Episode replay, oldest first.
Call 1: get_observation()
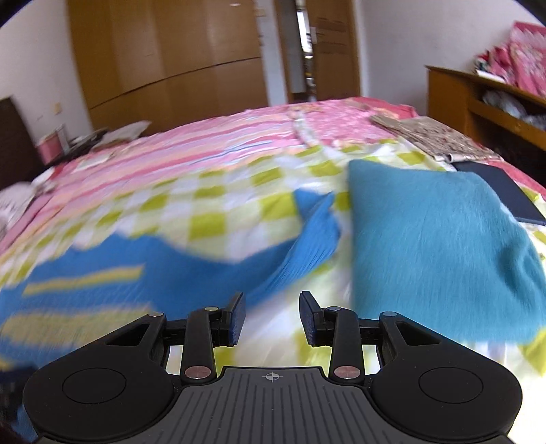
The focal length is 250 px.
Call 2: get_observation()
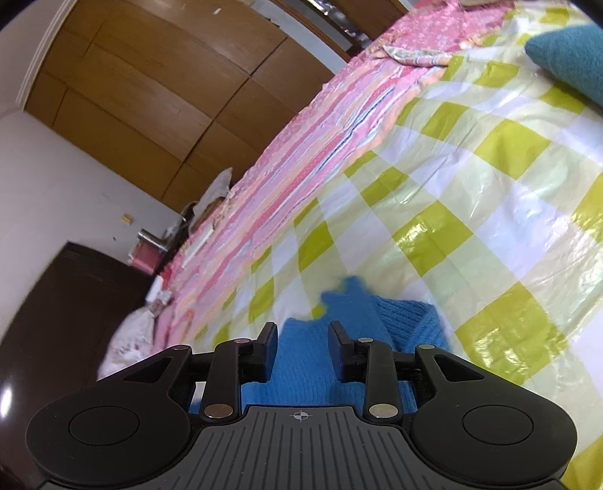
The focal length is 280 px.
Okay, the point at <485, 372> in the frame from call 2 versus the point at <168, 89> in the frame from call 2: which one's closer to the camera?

point at <485, 372> in the frame from call 2

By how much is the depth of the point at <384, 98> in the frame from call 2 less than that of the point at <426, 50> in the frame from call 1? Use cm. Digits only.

93.9

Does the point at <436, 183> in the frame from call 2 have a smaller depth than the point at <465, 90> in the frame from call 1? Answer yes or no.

Yes.

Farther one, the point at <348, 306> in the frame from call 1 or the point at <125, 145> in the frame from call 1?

point at <125, 145> in the frame from call 1

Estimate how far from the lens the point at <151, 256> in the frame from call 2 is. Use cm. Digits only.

147.3

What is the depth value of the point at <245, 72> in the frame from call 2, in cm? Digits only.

164.9

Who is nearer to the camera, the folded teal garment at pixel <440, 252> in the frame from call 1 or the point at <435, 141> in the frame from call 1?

folded teal garment at pixel <440, 252> in the frame from call 1

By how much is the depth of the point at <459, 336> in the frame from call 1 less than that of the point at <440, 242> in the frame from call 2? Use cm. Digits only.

5.0

